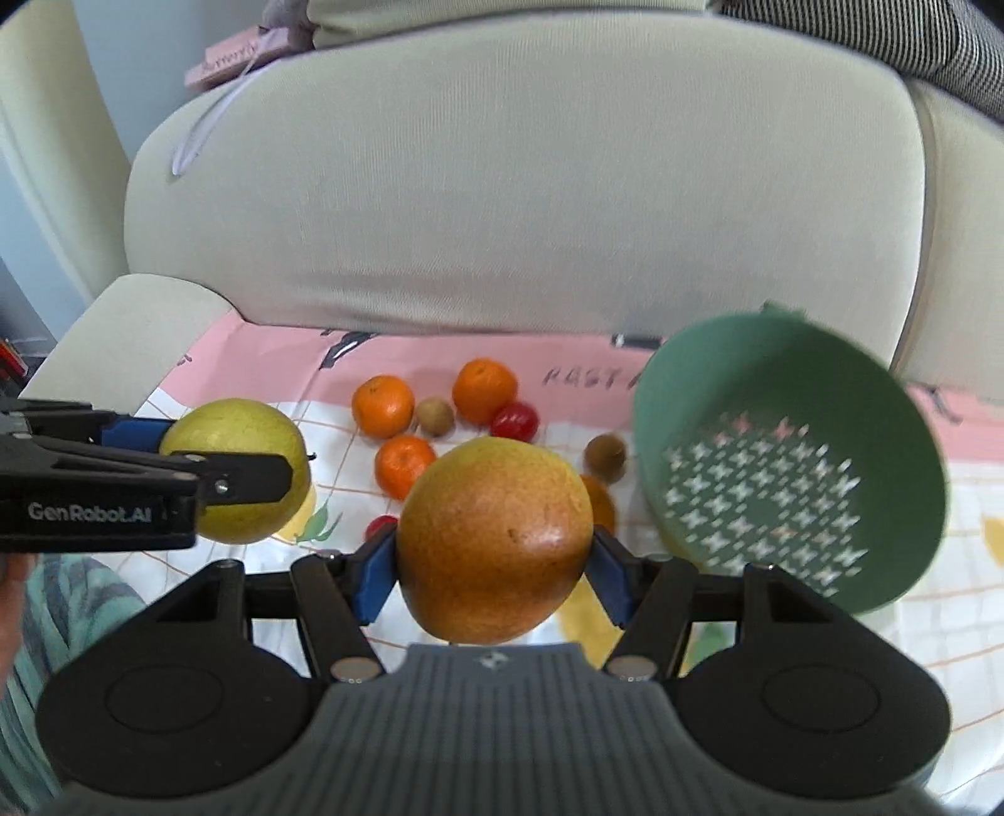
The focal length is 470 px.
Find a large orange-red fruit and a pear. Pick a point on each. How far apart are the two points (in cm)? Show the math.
Large orange-red fruit: at (495, 539), depth ~ 10.7 cm
Pear: at (235, 427), depth ~ 16.0 cm
Difference across the image ~ 10.1 cm
Depth difference = 16.0 - 10.7 = 5.3 cm
Straight-line distance = sqrt(difference across the image**2 + depth difference**2) = sqrt(10.1**2 + 5.3**2) = 11.4 cm
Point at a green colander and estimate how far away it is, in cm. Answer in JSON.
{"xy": [790, 464], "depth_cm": 28.5}
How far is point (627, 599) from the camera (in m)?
0.09
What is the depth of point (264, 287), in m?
0.48
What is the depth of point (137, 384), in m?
0.41
